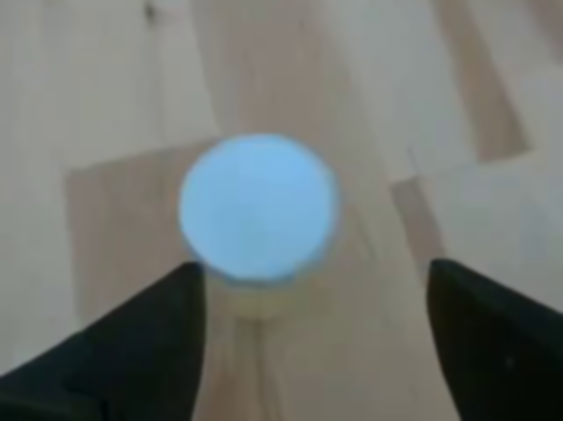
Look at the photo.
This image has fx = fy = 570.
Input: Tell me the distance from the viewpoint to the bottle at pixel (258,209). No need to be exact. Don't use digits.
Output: four inches
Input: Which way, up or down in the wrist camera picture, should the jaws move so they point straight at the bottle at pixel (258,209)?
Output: up
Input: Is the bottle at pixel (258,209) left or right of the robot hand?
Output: left
